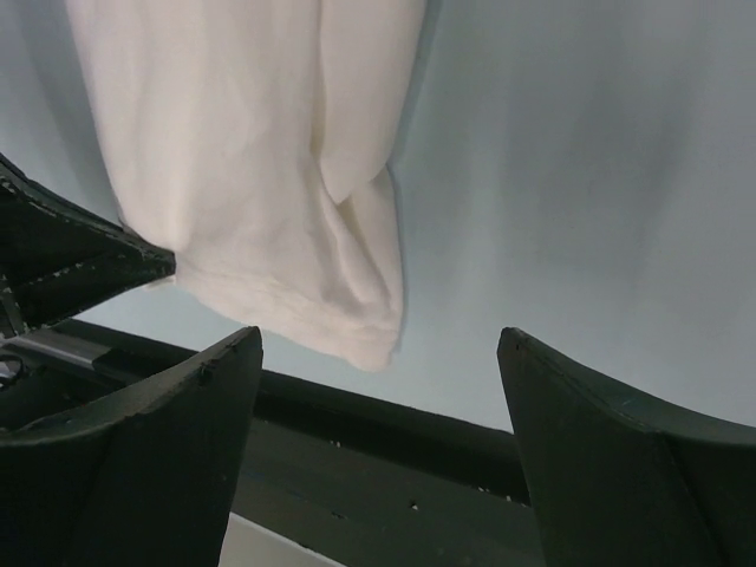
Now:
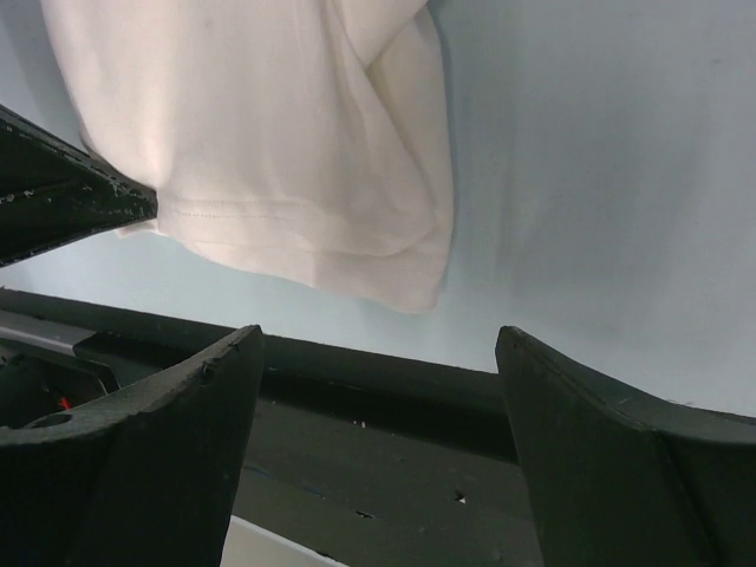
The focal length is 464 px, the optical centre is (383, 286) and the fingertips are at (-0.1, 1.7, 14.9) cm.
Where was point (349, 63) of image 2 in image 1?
[324, 202]
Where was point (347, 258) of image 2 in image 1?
[323, 326]
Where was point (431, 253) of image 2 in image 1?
[386, 329]
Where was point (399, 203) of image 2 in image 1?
[362, 295]
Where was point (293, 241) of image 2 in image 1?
[282, 310]
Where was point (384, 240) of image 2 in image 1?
[350, 318]
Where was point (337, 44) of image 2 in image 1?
[315, 186]
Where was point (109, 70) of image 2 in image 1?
[143, 172]
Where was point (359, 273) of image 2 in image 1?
[331, 338]
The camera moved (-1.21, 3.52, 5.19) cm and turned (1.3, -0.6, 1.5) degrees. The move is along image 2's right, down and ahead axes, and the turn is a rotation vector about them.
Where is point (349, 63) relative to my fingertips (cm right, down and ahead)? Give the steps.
In image 1: (324, 202)
Lens distortion: small
Without the rotation = (324, 202) rotated by (-1.3, 0.6, -1.5) degrees = (327, 214)
Disparity in y = 214 - 63 = 151 px
Pixels from centre = 214 - 286 = -72 px
Depth = (focal length * move down - pixels from centre * move ahead) / disparity = (464 * 3.52 - (-72) * 5.19) / 151 = (1633.28 - (-373.68)) / 151 = 2006.96 / 151 = 13.3 cm
Right of the camera = (x - centre x) * depth / focal length = (349 - 383) * 13.3 / 464 = -1.0 cm
Down from the camera = (y - centre y) * depth / focal length = (63 - 286) * 13.3 / 464 = -6.4 cm
From the fingertips = (right, down, depth) - fingertips = (-1.0, -6.4, 13.3) - (-0.1, 1.7, 14.9) = (-0.9, -8.1, -1.6) cm
Between the fingers? no
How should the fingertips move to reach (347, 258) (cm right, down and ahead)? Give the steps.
In image 1: (323, 326)
Lens distortion: small
Without the rotation = (323, 326) rotated by (-1.3, 0.6, -1.5) degrees = (329, 338)
Disparity in y = 338 - 258 = 80 px
Pixels from centre = 338 - 286 = 52 px
Depth = (focal length * move down - pixels from centre * move ahead) / disparity = (464 * 3.52 - 52 * 5.19) / 80 = (1633.28 - 269.88) / 80 = 1363.4 / 80 = 17.0 cm
Right of the camera = (x - centre x) * depth / focal length = (347 - 383) * 17.0 / 464 = -1.3 cm
Down from the camera = (y - centre y) * depth / focal length = (258 - 286) * 17.0 / 464 = -1.0 cm
From the fingertips = (right, down, depth) - fingertips = (-1.3, -1.0, 17.0) - (-0.1, 1.7, 14.9) = (-1.2, -2.7, 2.1) cm
Between the fingers? no
